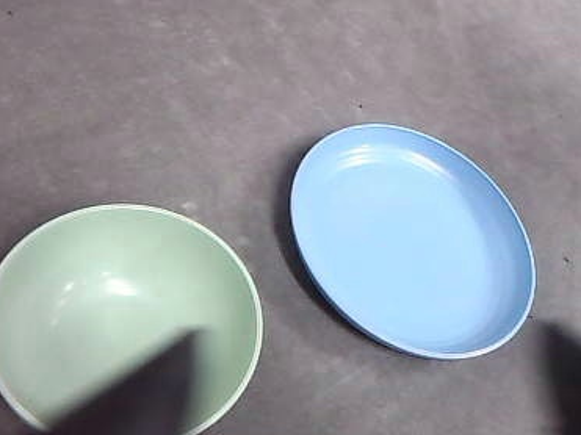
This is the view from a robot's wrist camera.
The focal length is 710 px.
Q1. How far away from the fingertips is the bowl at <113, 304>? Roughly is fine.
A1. 13 in

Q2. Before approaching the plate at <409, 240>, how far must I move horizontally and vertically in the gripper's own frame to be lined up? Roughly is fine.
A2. 1 in to the right, 6 in down

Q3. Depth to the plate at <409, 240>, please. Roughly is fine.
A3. 21 in

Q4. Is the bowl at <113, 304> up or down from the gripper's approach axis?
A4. down

